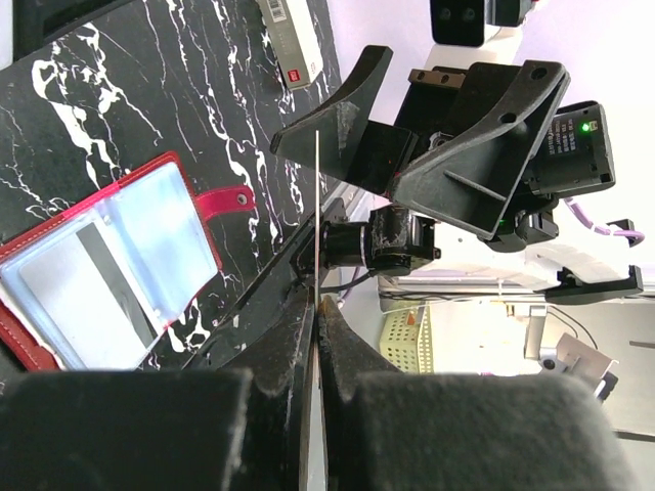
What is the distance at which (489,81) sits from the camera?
0.807 ft

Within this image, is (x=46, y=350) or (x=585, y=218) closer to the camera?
(x=46, y=350)

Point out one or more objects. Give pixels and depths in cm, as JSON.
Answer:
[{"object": "grey card", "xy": [77, 281], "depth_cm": 21.2}]

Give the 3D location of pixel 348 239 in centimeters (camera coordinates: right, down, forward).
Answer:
(3.7, -1.1, 52.4)

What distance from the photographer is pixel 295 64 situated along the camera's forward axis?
45.8 centimetres

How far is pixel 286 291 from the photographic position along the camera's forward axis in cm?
46.3

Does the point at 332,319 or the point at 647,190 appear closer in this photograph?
the point at 332,319

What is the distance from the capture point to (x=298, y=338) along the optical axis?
95 mm

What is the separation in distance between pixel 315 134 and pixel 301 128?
14mm

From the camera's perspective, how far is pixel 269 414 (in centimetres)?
4.6

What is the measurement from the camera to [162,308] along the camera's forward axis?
26.9 cm

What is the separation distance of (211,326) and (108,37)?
219mm

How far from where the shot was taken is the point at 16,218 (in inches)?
7.66

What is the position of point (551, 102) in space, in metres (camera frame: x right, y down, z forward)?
(0.125, -0.079, 0.215)

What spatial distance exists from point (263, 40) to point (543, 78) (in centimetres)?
31.3

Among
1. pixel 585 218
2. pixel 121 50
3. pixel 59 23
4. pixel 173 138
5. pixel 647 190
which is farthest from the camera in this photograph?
pixel 647 190

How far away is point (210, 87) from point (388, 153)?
169 millimetres

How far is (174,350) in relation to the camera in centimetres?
29.3
